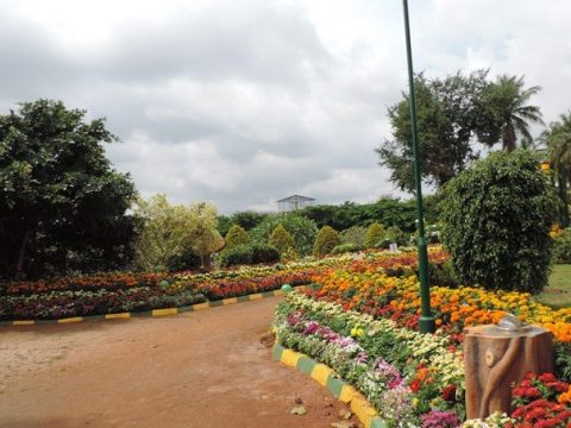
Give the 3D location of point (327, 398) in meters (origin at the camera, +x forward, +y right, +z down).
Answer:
(5.79, 0.44, 1.92)

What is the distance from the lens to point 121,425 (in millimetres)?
5542

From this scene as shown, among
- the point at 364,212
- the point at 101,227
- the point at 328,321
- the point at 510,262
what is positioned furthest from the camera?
the point at 364,212

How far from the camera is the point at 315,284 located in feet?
31.6

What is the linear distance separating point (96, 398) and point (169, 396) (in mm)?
887

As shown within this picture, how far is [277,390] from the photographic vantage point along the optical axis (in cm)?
624

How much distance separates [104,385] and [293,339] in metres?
2.47

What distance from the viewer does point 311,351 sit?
23.0ft

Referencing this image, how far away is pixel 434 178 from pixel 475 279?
2975 centimetres

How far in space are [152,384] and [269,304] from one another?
624 centimetres

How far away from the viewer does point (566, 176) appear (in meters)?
43.3

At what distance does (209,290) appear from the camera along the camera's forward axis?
1396 cm

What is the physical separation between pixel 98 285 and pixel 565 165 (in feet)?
122

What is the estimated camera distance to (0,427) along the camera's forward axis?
5.87 meters

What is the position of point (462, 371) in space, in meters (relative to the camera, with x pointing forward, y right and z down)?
(4.19, 1.34, 1.20)

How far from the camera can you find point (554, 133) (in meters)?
41.9

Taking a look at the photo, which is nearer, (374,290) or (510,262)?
(374,290)

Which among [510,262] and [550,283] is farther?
[550,283]

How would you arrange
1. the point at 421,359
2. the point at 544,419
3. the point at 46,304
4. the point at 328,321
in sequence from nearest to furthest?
the point at 544,419, the point at 421,359, the point at 328,321, the point at 46,304

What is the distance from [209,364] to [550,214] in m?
5.79

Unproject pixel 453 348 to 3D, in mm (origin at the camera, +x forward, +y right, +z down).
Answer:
(4787, 1462, 1172)

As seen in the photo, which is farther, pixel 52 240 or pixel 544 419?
pixel 52 240

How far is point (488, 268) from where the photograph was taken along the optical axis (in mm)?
9046
